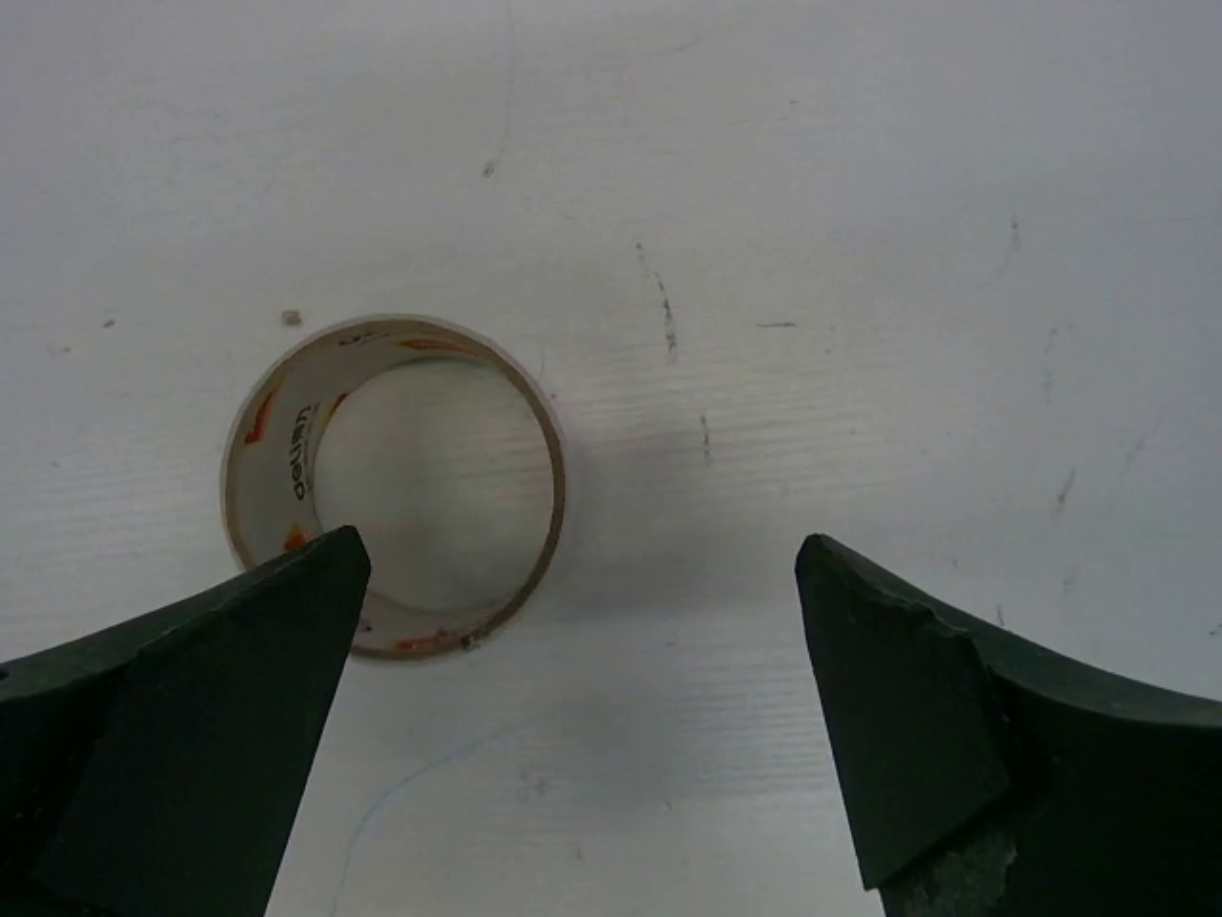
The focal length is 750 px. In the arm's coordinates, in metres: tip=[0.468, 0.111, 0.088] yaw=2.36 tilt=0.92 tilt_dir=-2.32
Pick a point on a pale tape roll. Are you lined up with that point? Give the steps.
Pale tape roll: pixel (281, 421)
Spot straight below the gripper: (599, 535)
Gap right in the image ≈ -0.079 m
Gap up in the image ≈ 0.030 m
Image right, in the arm's axes = (cos(yaw), sin(yaw)) = (cos(2.36), sin(2.36)) = (-0.710, 0.704)
Image up, in the arm's axes = (-sin(yaw), cos(yaw)) = (-0.704, -0.710)
Move = gap right × image right + gap up × image up = -0.079 × (-0.710, 0.704) + 0.030 × (-0.704, -0.710) = (0.035, -0.077) m
New position = tip + move = (0.468, 0.111) + (0.035, -0.077) = (0.503, 0.034) m
Distance to move = √(0.035² + (-0.077)²) = 0.085 m
Lined up (within 0.02 m)? 0.085 ≥ 0.02, so no
